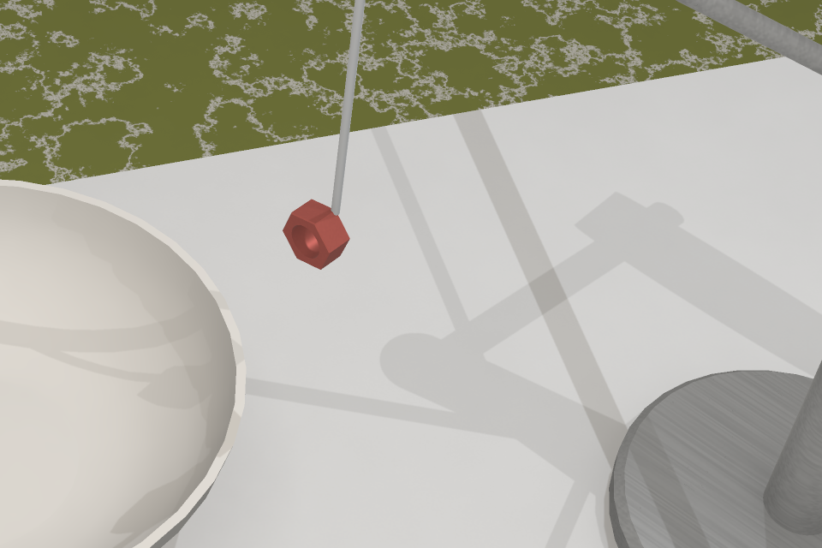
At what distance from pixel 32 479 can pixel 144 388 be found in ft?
0.155

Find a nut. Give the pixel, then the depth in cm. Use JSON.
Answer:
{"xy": [316, 234], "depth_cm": 46.4}

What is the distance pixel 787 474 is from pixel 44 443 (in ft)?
0.781

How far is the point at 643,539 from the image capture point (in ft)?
1.739

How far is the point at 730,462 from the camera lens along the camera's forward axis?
0.556 metres

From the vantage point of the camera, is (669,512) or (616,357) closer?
(669,512)

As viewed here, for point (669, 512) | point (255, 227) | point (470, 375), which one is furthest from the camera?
point (255, 227)

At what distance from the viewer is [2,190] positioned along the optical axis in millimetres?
562

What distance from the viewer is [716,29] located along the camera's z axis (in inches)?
72.50

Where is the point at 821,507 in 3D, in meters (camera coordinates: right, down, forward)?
(0.130, 0.074, 0.528)

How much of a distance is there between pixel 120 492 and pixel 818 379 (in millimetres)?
219

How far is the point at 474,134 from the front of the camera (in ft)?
2.236

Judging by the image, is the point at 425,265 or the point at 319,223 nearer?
the point at 319,223

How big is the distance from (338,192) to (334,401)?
13.1 cm

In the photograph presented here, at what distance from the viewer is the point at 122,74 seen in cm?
166.9

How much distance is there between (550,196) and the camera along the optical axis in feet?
2.166

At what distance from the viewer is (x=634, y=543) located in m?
0.530

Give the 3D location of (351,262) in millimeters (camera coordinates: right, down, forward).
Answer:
(-22, -4, 621)
